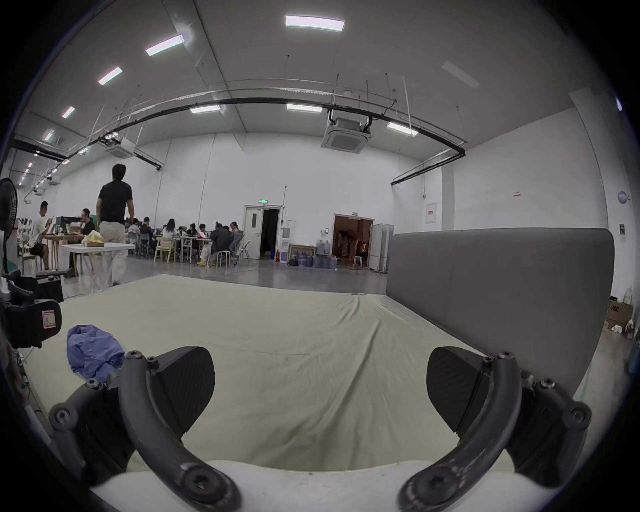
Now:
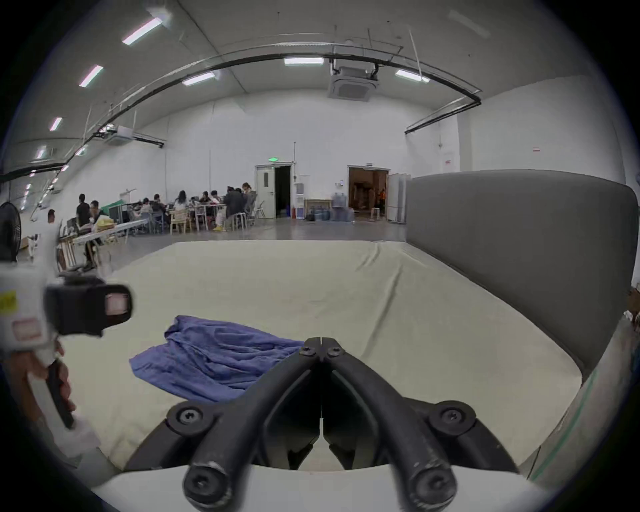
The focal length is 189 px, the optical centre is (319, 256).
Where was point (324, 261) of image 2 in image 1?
[306, 313]
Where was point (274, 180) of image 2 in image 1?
[261, 222]
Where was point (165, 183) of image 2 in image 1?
[156, 207]
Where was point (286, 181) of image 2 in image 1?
[273, 224]
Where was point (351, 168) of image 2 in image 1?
[337, 216]
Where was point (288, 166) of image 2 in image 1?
[277, 210]
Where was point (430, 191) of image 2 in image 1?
[411, 248]
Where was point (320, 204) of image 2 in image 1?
[304, 250]
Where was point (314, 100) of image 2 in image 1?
[308, 147]
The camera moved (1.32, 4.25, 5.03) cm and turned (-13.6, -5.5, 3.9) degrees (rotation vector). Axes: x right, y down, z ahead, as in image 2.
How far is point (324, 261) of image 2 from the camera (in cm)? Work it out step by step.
Same point in image 1: (306, 313)
Lens distortion: small
Without the rotation = (306, 313) rotated by (13.6, 5.5, -3.9) degrees = (327, 267)
Disparity in y = 267 - 261 = 6 px, too small to triangulate
Estimated depth ≈ 97.7 cm
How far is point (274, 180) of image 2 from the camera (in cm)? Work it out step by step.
Same point in image 1: (261, 222)
Lens distortion: small
Without the rotation = (261, 222) rotated by (13.6, 5.5, -3.9) degrees = (273, 178)
Disparity in y = 178 - 180 = -2 px, too small to triangulate
Estimated depth ≈ 673.2 cm
